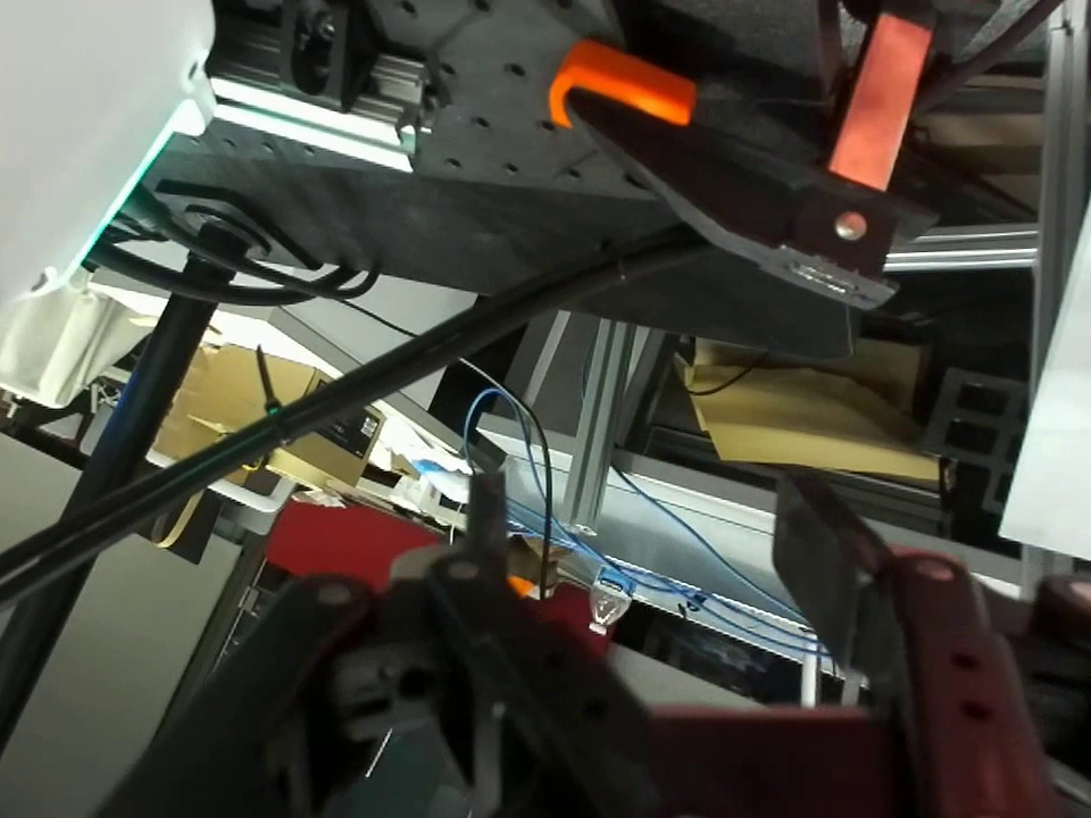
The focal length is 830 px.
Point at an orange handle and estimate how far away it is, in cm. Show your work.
Pixel: (626, 84)
Edges: (551, 84), (693, 81)
Span in the image = sqrt((693 - 551)**2 + (84 - 81)**2) = 142 px
Physical span ~ 3.7 cm
Depth = focal length * physical span / span in the image = 830 * 3.7 / 142 = 21.6 cm
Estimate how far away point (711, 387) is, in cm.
174.9
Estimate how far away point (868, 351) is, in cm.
156.3
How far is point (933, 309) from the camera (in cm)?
147.2
